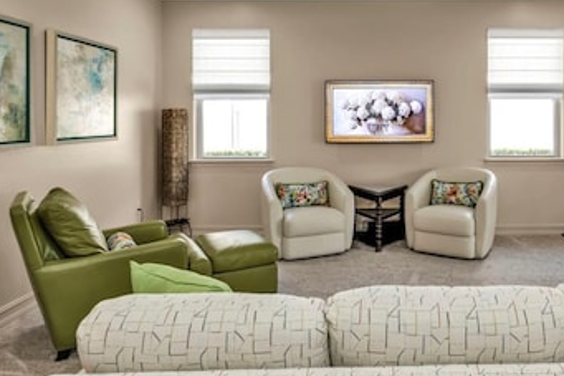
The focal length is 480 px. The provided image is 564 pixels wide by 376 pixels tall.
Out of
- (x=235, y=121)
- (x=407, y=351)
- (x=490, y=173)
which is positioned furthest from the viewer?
(x=235, y=121)

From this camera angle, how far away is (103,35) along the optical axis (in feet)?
14.7

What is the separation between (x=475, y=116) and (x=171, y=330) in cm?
462

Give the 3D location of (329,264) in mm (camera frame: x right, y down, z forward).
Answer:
(469, 691, 4558)

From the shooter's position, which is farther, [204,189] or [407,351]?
[204,189]

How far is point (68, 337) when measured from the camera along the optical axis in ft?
9.76

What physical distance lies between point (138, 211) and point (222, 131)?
124 centimetres

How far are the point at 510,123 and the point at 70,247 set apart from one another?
14.5ft

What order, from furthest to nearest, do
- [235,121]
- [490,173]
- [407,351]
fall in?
1. [235,121]
2. [490,173]
3. [407,351]

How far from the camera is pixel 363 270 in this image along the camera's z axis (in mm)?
4320

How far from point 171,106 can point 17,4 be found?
7.82 ft

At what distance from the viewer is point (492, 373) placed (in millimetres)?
1176

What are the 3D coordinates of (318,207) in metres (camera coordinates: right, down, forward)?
(0.39, 0.19, 4.96)

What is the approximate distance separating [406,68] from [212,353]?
452 cm

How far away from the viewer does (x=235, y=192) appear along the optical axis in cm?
573

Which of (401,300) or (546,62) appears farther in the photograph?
(546,62)

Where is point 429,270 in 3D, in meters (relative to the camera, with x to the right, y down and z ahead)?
(1.31, 0.73, 4.19)

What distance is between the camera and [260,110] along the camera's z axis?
18.5ft

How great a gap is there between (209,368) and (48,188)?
3036 mm

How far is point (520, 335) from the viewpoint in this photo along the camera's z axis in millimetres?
1218

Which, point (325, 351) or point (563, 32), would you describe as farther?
point (563, 32)

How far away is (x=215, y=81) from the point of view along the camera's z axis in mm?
5651

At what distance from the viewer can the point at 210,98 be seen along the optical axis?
5.74m
